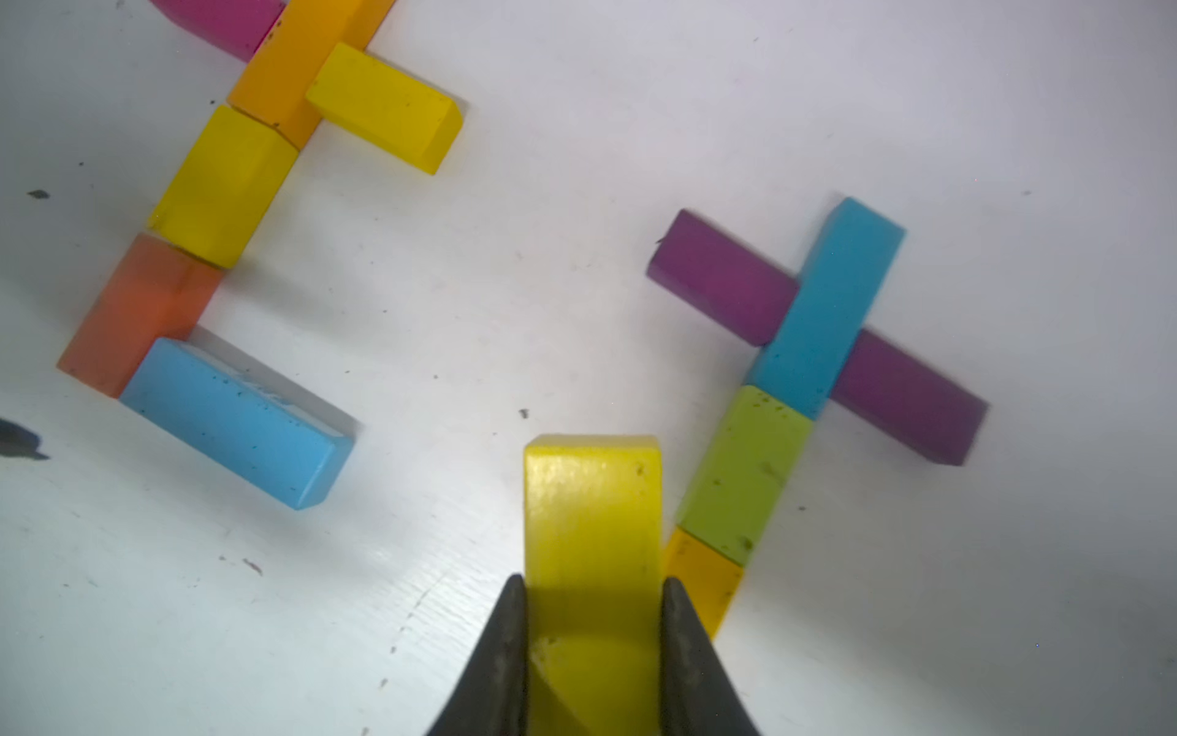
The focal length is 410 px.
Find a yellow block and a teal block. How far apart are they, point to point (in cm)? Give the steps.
Yellow block: at (210, 210), depth: about 17.6 cm
Teal block: at (799, 364), depth: about 17.1 cm
Gap across the image: about 25.6 cm
Depth gap = 17.6 - 17.1 = 0.5 cm
Straight-line distance = sqrt(gap across the image^2 + depth gap^2) = sqrt(25.6^2 + 0.5^2) = 25.6 cm
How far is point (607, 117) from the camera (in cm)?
19.9
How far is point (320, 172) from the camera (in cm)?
19.3
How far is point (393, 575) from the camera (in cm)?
17.1
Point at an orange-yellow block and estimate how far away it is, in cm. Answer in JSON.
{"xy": [279, 72], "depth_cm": 18.4}
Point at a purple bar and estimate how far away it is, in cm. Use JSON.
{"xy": [921, 407], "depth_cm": 17.0}
